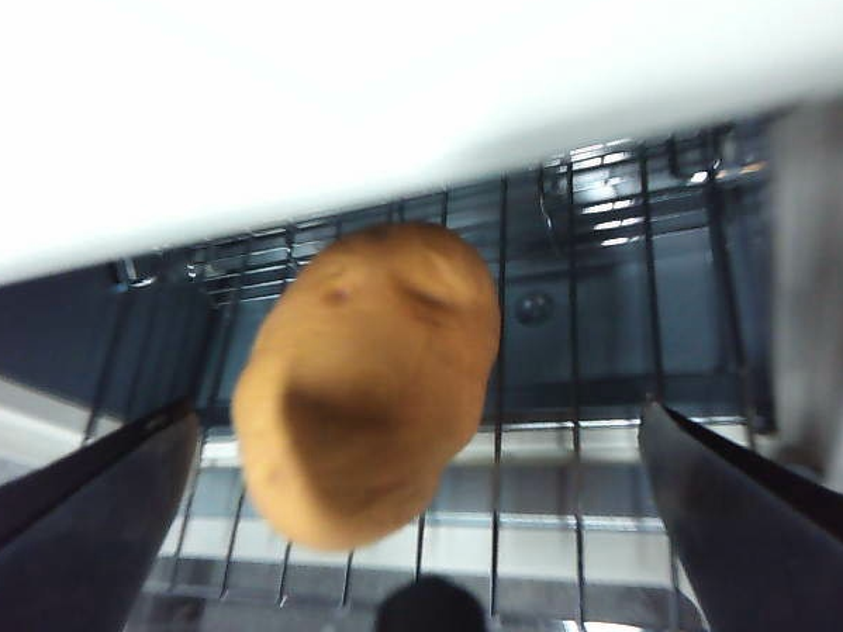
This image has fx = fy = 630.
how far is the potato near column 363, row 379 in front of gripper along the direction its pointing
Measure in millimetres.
16 millimetres
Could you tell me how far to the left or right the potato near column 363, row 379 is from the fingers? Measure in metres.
Left: 0.013 metres
